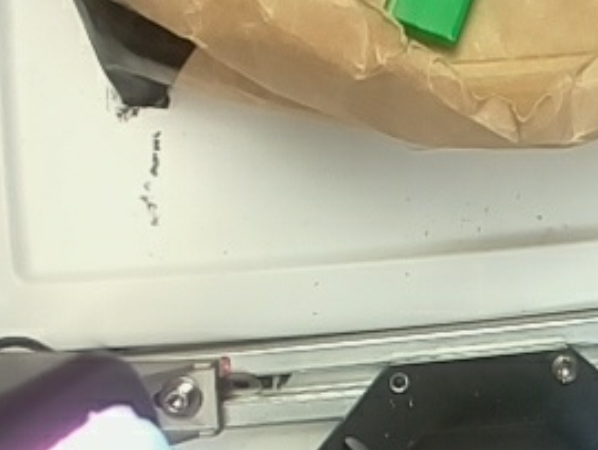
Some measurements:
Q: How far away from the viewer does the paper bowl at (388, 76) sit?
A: 15.7 cm
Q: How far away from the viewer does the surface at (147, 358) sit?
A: 29.3 cm
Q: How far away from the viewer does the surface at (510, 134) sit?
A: 15.2 cm
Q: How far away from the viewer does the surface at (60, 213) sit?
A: 29.9 cm
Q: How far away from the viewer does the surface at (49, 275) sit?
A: 30.1 cm
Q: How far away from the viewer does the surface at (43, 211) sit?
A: 30.0 cm
